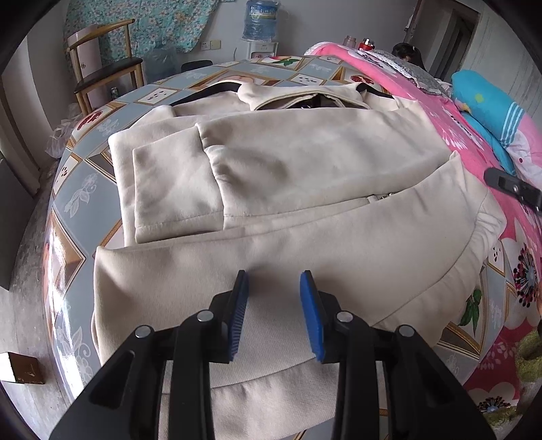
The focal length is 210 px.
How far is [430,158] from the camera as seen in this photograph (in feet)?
0.704

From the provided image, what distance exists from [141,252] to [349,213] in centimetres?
15.1

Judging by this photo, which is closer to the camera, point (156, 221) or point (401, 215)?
point (156, 221)

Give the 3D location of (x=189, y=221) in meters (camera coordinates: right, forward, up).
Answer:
(-0.055, 0.133, 0.005)

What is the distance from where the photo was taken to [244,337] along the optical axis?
4.25 inches

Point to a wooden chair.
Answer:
[101, 68]

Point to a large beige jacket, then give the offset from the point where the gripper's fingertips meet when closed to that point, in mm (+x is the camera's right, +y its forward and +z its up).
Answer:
[305,162], offset (33, 65, 99)

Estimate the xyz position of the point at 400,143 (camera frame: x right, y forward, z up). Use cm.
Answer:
(18.3, 23.6, 12.1)

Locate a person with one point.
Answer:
(406, 54)

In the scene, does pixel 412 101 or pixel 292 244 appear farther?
pixel 412 101

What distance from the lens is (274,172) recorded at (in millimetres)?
177

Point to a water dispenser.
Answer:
(261, 20)

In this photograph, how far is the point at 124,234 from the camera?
0.421ft

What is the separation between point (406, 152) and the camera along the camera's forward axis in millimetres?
228

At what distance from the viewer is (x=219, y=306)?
8.9 centimetres

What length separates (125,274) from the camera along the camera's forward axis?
0.107m

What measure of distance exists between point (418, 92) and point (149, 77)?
168.9 centimetres

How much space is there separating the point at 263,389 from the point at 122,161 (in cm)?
23.1

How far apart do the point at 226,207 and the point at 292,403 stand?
0.135 meters

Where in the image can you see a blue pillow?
(488, 98)

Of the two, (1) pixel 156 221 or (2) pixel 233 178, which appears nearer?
(1) pixel 156 221

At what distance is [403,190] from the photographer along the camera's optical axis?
0.177 meters
